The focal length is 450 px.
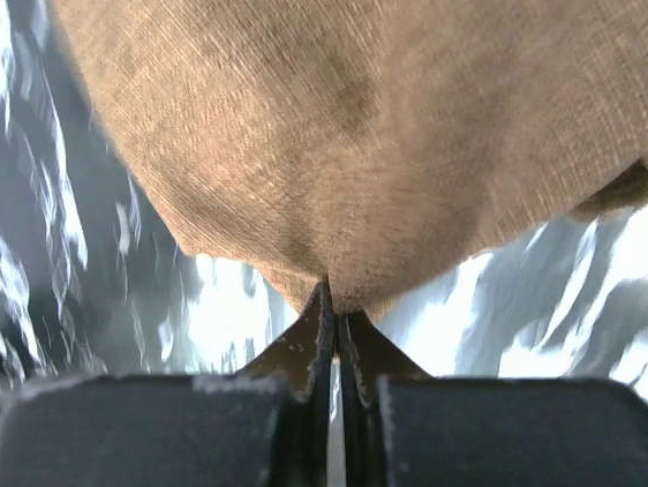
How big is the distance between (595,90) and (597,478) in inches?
4.11

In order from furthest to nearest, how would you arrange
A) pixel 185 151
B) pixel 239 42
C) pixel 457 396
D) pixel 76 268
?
1. pixel 76 268
2. pixel 185 151
3. pixel 239 42
4. pixel 457 396

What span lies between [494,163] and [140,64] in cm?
10.8

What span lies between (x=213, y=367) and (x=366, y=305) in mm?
161

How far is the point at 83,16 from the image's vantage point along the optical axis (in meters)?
0.141

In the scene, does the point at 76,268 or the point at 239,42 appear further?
the point at 76,268

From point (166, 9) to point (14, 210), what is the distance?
16.6 cm

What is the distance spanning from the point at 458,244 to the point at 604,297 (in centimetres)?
6.6

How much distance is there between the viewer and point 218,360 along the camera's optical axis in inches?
9.80

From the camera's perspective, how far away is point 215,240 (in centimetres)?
15.4

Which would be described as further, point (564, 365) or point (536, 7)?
point (564, 365)

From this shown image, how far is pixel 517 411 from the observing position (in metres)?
0.032

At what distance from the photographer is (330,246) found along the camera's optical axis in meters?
0.132

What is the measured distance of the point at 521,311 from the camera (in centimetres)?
16.7

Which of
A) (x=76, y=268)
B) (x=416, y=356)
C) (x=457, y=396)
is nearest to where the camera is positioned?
(x=457, y=396)

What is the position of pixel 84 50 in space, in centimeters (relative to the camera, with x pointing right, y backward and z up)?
(-7.7, -14.7, 6.2)

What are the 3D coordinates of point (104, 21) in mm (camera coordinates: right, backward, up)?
(-67, -137, 67)

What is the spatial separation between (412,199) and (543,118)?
0.039 metres

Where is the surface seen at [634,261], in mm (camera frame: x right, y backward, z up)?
(101, -142, -6)

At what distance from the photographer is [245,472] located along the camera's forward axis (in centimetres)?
3.1

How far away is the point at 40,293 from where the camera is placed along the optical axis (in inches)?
10.69

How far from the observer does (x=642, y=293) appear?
14.7 centimetres

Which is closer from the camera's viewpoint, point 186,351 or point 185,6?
point 185,6
